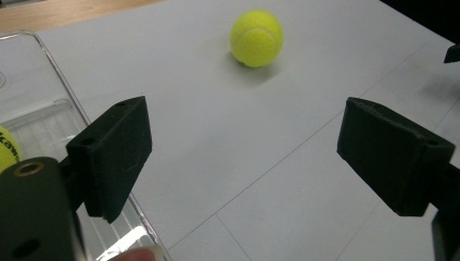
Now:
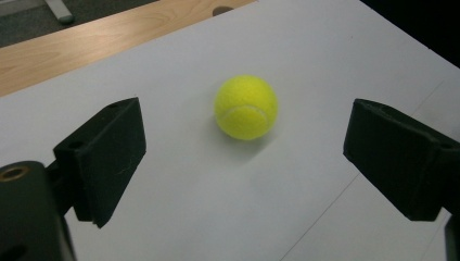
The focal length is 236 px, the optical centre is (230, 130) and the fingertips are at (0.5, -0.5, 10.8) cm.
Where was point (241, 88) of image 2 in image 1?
[253, 15]
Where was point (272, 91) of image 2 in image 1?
[280, 23]
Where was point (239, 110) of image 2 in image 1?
[252, 31]
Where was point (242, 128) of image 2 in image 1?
[254, 48]
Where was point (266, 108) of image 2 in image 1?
[274, 31]
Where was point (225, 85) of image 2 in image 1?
[239, 16]
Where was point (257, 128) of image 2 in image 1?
[267, 49]
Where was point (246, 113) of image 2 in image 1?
[258, 34]
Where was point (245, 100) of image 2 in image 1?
[257, 23]
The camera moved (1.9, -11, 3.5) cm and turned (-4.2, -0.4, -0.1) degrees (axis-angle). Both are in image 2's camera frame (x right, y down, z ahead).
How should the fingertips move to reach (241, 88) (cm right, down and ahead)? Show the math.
In image 1: (253, 15)
Lens distortion: small
Corrected for the turn = (253, 15) rotated by (4.2, 0.4, 0.1) degrees = (256, -7)
Disparity in y = -7 - 88 = -95 px
Pixels from centre = -7 - 130 = -137 px
Depth = (focal length * move down - pixels from centre * move ahead) / disparity = (236 * (-11) - (-137) * 3.5) / (-95) = (-2596 - (-479.5)) / (-95) = -2116.5 / (-95) = 22.3 cm
Right of the camera = (x - centre x) * depth / focal length = (241 - 230) * 22.3 / 236 = 1.0 cm
Down from the camera = (y - centre y) * depth / focal length = (88 - 130) * 22.3 / 236 = -4.0 cm
Offset = (right, down, depth) - fingertips = (1.0, -4.0, 22.3) - (0.5, -0.5, 10.8) = (0.5, -3.5, 11.5) cm
Between the fingers? no
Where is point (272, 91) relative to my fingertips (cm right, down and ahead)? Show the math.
In image 1: (280, 23)
Lens distortion: small
Corrected for the turn = (280, 23) rotated by (4.2, 0.4, 0.1) degrees = (284, 1)
Disparity in y = 1 - 91 = -90 px
Pixels from centre = 1 - 130 = -129 px
Depth = (focal length * move down - pixels from centre * move ahead) / disparity = (236 * (-11) - (-129) * 3.5) / (-90) = (-2596 - (-451.5)) / (-90) = -2144.5 / (-90) = 23.8 cm
Right of the camera = (x - centre x) * depth / focal length = (272 - 230) * 23.8 / 236 = 4.2 cm
Down from the camera = (y - centre y) * depth / focal length = (91 - 130) * 23.8 / 236 = -3.9 cm
Offset = (right, down, depth) - fingertips = (4.2, -3.9, 23.8) - (0.5, -0.5, 10.8) = (3.7, -3.4, 13.0) cm
Between the fingers? no
